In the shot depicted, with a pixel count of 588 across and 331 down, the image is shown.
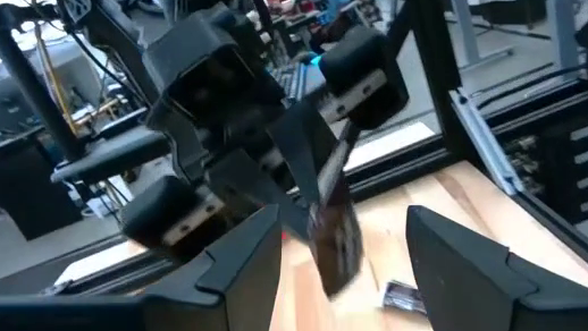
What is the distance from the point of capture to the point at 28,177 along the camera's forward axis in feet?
13.209

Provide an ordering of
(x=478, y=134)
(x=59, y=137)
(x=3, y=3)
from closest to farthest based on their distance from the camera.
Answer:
(x=478, y=134) < (x=3, y=3) < (x=59, y=137)

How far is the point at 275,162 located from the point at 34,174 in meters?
4.675

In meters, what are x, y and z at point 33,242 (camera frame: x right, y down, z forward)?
(-2.835, 0.833, 4.138)

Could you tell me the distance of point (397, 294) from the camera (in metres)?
0.356

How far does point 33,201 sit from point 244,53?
4.855 meters

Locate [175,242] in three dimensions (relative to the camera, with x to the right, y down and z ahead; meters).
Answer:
(-0.071, 0.046, 0.226)

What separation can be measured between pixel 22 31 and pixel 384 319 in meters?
0.998

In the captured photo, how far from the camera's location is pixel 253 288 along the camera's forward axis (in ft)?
0.243

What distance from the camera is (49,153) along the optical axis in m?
4.137

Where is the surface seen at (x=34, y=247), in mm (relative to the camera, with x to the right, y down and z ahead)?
(-2703, 857, 3963)

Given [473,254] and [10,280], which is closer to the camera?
[473,254]

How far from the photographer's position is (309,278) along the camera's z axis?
44.6cm

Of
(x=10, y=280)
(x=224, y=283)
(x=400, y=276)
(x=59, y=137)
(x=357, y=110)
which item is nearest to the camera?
(x=224, y=283)

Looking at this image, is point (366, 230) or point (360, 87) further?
point (366, 230)

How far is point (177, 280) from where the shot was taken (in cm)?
6.5

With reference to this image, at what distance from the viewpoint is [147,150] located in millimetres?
905

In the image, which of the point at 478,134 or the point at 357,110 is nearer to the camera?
the point at 357,110

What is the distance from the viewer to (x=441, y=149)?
0.557m

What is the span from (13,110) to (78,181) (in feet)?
12.896

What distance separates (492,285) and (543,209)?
395 millimetres

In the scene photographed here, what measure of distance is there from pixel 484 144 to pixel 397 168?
132mm

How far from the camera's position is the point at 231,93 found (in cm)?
21.6
